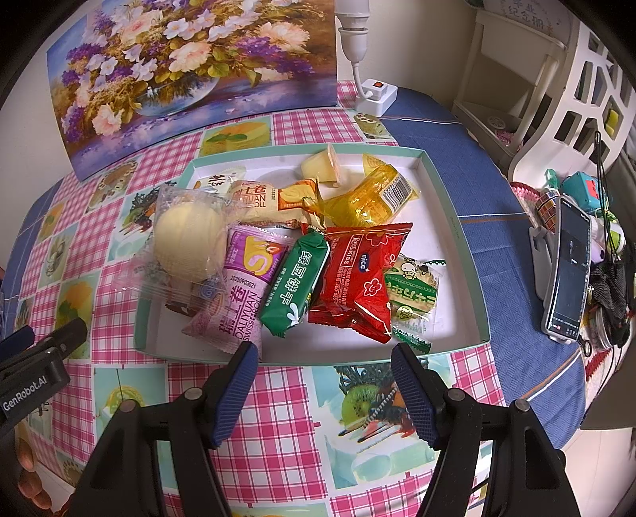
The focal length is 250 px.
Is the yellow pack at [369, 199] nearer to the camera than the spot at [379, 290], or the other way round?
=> spot at [379, 290]
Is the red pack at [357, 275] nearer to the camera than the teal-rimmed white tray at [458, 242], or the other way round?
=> red pack
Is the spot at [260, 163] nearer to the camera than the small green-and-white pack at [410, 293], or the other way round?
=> small green-and-white pack at [410, 293]
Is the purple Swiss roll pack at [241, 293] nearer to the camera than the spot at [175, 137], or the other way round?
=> purple Swiss roll pack at [241, 293]
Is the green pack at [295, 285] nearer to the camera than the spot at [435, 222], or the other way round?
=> green pack at [295, 285]
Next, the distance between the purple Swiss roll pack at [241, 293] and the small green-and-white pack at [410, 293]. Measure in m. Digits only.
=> 0.126
